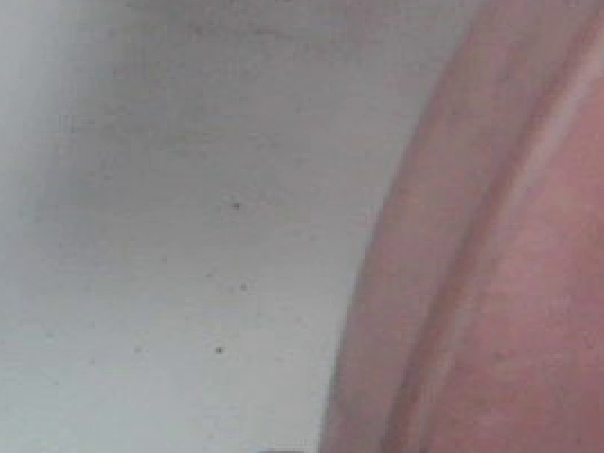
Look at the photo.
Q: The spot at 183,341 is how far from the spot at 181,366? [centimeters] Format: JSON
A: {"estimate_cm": 0.5}
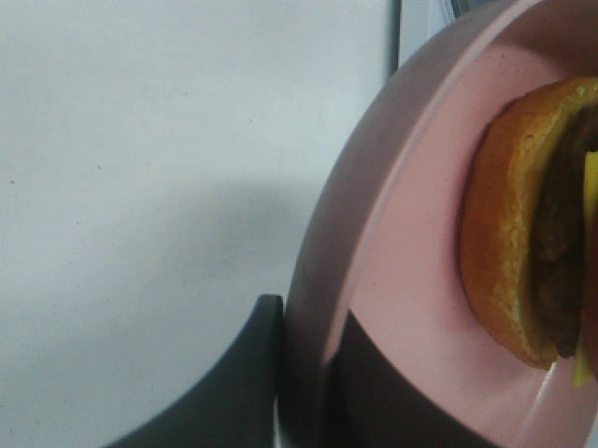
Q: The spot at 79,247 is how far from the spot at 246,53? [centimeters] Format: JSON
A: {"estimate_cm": 17.2}
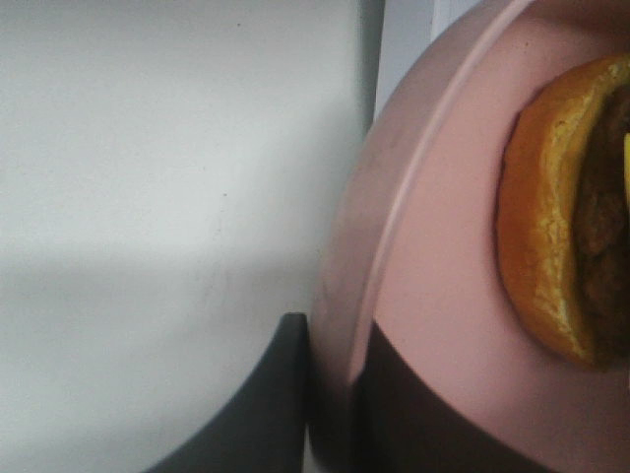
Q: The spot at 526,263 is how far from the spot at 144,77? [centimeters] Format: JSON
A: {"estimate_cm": 12.8}
